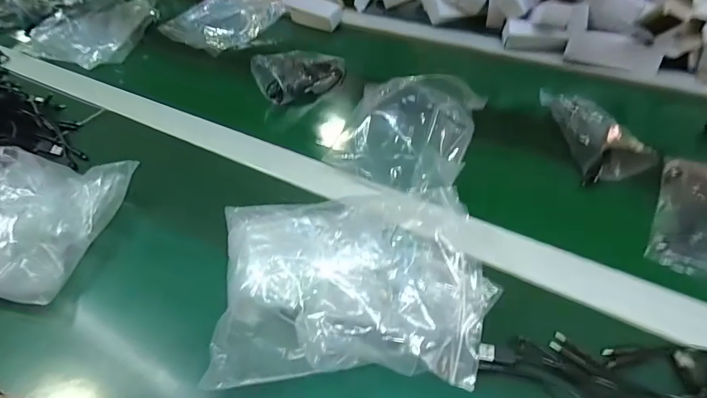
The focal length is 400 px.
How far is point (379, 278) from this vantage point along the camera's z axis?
330 millimetres

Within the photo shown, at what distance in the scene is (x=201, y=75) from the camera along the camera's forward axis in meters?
1.009

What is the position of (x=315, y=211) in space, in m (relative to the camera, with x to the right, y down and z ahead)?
(-0.037, 0.012, 0.386)

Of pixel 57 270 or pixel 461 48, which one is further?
pixel 461 48

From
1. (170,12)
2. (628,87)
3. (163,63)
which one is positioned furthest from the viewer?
(170,12)

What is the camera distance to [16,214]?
1.293 ft

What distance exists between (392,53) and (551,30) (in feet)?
0.963

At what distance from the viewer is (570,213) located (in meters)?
0.560

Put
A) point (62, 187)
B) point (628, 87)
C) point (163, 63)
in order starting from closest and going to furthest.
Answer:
point (62, 187)
point (628, 87)
point (163, 63)

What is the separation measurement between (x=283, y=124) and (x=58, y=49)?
0.531 m

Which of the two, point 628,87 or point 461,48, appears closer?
point 628,87

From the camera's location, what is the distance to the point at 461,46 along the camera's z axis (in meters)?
0.776

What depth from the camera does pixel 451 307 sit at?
0.329 m

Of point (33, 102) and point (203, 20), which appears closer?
point (33, 102)

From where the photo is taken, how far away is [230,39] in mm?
812

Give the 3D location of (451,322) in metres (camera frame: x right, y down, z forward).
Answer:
(0.079, 0.099, 0.323)

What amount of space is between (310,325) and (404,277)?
0.086 m

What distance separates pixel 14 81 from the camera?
67.1 centimetres

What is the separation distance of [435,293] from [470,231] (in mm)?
108

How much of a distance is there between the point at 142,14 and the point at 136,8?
0.055 feet

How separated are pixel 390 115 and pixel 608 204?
31.0 cm

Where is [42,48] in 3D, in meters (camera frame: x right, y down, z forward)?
(-0.637, -0.307, 0.795)

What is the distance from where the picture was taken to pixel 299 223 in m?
0.353
